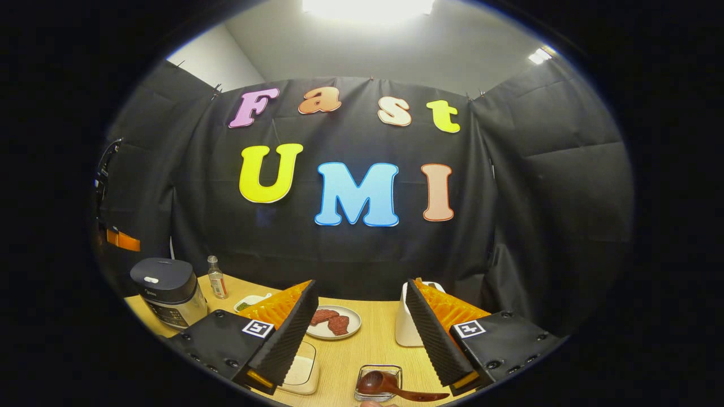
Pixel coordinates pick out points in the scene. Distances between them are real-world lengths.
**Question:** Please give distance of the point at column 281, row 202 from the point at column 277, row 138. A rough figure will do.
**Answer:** 0.35 meters.

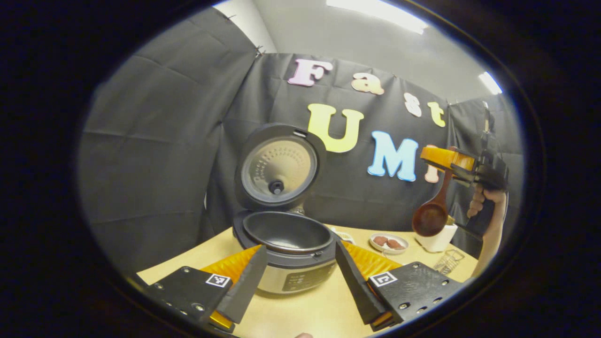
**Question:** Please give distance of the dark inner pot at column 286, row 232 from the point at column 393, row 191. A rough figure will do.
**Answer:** 0.79 meters.

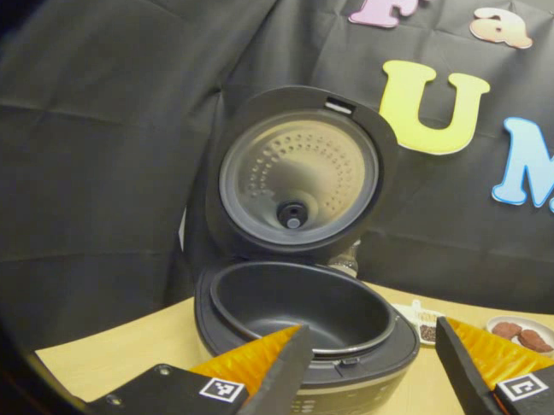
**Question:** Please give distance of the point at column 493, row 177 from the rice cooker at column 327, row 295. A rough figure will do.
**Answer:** 0.65 meters.

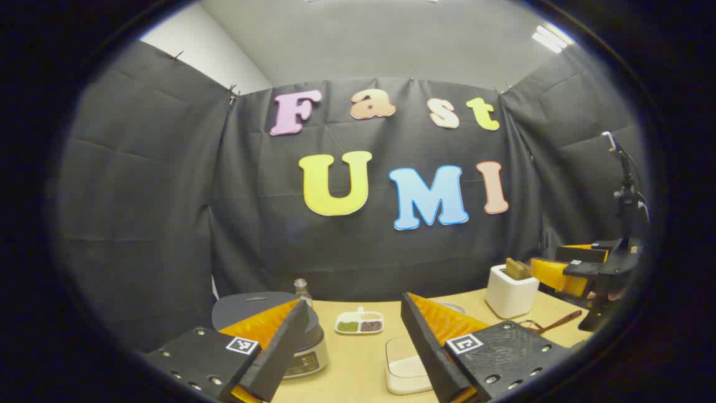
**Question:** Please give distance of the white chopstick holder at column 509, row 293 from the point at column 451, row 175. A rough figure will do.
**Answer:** 0.68 meters.

